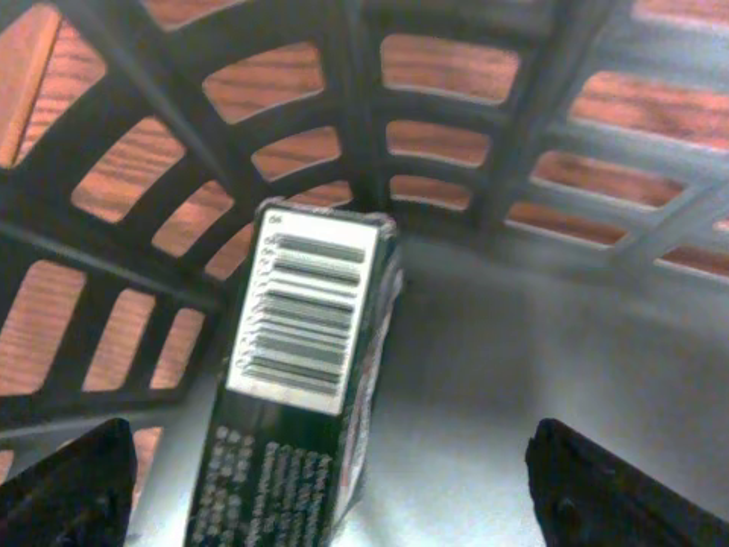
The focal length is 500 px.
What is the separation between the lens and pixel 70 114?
0.065 meters

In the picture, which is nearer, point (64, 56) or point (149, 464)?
point (149, 464)

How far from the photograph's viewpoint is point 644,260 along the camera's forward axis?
123mm

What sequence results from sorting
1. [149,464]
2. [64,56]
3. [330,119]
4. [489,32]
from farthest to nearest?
1. [64,56]
2. [149,464]
3. [330,119]
4. [489,32]

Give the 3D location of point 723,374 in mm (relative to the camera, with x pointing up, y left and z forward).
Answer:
(-26, -91, 131)

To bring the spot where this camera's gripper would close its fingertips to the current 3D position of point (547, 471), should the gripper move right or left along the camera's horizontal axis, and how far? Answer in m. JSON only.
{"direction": "right", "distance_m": 0.039}

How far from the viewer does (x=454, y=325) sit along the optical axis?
140mm

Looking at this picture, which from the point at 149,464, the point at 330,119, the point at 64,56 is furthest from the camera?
the point at 64,56

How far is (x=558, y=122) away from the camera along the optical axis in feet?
0.276

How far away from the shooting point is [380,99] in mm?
88

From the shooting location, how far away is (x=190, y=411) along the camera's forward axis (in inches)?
5.13

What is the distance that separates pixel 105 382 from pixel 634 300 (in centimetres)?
12.9

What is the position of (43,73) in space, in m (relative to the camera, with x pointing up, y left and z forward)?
(0.082, 0.132, 0.191)

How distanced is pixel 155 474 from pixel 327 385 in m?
0.077

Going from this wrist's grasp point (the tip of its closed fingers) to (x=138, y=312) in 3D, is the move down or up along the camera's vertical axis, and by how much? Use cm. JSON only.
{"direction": "up", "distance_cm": 2.5}

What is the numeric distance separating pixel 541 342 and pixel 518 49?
3.44 inches

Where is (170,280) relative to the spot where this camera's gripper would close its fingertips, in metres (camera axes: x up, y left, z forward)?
(0.032, 0.035, 0.012)

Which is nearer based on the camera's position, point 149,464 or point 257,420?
point 257,420

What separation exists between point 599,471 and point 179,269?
0.088 m

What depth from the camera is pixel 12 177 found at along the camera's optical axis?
6.3cm

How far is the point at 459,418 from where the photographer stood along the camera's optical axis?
0.447ft

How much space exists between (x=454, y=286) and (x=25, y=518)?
0.359 ft

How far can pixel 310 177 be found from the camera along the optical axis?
0.112 m

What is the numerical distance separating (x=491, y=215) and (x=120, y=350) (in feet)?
0.299

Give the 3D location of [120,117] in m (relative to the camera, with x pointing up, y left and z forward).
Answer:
(0.023, 0.037, 0.071)

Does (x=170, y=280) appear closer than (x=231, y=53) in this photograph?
No

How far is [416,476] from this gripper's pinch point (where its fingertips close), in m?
0.050
